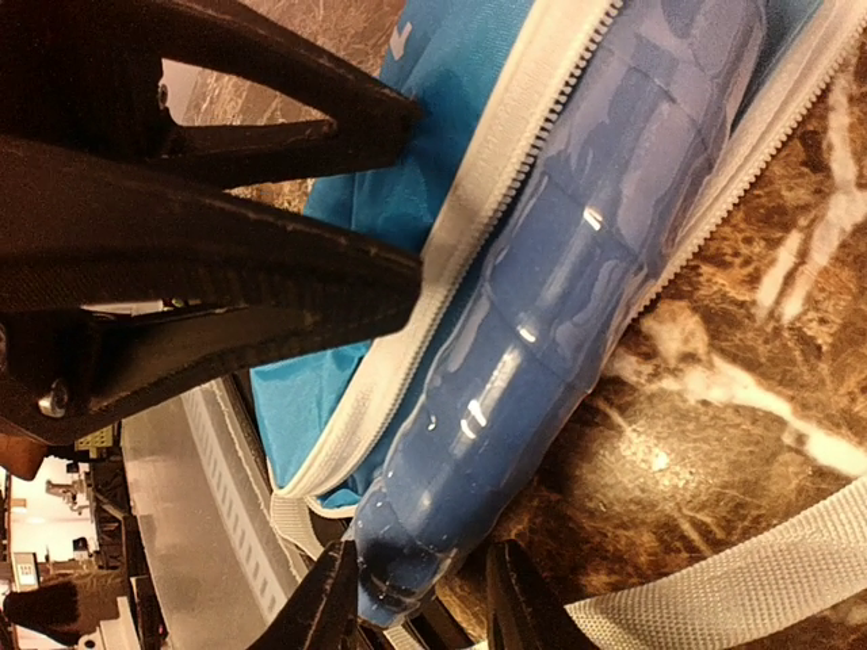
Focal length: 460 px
### Determine the displacement, expressed in the gripper frame, that brings the fingertips to the white zip located at (x=564, y=30). (Unit: cm)
right: 2.1 cm, up: 10.2 cm and forward: 1.0 cm

